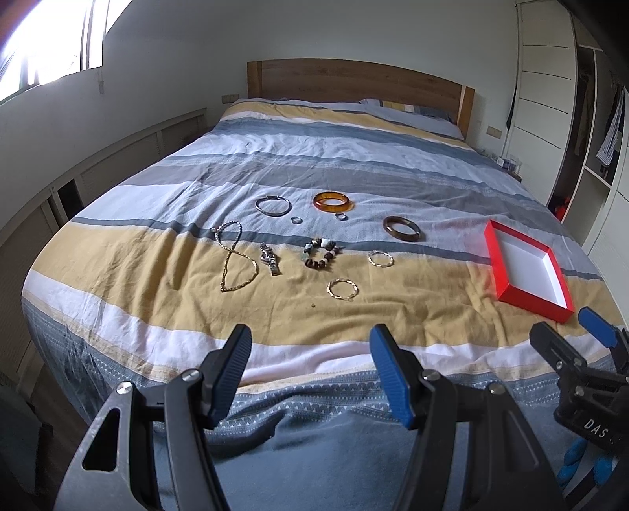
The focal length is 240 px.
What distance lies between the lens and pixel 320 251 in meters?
0.377

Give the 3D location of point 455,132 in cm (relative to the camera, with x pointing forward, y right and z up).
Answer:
(132.0, 104.6, 95.8)

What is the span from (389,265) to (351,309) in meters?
0.114

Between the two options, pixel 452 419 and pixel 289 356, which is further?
pixel 289 356

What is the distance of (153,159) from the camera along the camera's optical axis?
130.3cm

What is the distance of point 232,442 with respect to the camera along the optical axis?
0.561 ft

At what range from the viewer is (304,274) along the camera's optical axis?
1.096 feet

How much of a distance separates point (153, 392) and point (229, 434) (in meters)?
0.160

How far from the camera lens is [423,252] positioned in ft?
1.251

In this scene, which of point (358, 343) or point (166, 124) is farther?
point (166, 124)

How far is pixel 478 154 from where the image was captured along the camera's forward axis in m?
1.078

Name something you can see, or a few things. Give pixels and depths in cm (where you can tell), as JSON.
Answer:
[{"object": "beaded bracelet", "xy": [321, 254]}, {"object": "empty red box", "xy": [527, 271]}, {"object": "watch", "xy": [269, 258], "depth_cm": 36.0}, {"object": "gold chain necklace", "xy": [233, 258]}, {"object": "amber bangle", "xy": [332, 201]}, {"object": "wooden headboard", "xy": [354, 81], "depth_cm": 143.5}]

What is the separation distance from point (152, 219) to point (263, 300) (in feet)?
1.040

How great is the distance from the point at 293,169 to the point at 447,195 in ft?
1.436

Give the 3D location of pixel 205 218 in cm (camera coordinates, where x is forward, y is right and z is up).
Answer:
(42.2, -20.1, 8.7)

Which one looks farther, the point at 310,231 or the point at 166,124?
the point at 166,124

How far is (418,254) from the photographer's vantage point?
37.7cm

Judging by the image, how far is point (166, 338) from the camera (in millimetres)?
249
